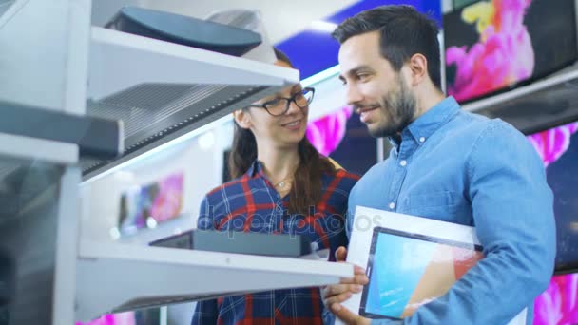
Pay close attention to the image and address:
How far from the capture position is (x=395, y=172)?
1.65 metres

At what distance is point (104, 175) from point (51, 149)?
104 centimetres

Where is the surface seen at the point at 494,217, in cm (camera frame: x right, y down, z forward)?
(36, 10, 129)

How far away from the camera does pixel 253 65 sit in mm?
1137

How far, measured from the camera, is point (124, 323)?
8.89ft

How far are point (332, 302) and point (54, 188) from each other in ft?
1.80

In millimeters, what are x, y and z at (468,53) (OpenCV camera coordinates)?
(588, -357, 2424)

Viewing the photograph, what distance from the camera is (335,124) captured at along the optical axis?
324 centimetres

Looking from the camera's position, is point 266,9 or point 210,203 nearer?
point 210,203

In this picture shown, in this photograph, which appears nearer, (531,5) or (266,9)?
(531,5)

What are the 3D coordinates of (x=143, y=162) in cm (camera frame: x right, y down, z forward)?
(-117, 0, 590)

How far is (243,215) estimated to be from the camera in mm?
2004

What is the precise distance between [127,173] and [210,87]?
16.4 feet

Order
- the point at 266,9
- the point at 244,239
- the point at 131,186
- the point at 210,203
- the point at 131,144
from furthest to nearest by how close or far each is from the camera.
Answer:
the point at 131,186
the point at 266,9
the point at 210,203
the point at 131,144
the point at 244,239

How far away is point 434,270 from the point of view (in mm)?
1271

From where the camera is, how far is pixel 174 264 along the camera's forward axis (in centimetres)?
93

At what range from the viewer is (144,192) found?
5.89 m

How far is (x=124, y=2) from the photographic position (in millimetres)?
1350

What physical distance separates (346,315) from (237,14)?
548 millimetres

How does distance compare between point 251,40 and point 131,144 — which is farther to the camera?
point 131,144

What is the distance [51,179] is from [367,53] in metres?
1.06

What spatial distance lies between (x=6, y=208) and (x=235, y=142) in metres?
1.39

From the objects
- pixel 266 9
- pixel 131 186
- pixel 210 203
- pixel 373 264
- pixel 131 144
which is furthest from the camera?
pixel 131 186
